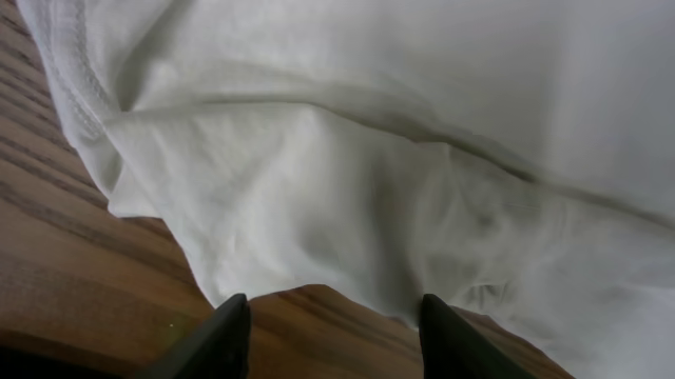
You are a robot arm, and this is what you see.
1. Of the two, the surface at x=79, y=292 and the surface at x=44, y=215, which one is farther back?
surface at x=79, y=292
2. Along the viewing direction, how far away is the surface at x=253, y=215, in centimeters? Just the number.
12.3
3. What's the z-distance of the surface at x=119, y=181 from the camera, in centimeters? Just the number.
12.1
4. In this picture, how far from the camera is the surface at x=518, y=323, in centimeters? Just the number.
17.8
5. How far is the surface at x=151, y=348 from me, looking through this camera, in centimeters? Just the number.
19.3
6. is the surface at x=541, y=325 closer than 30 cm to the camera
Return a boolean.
true
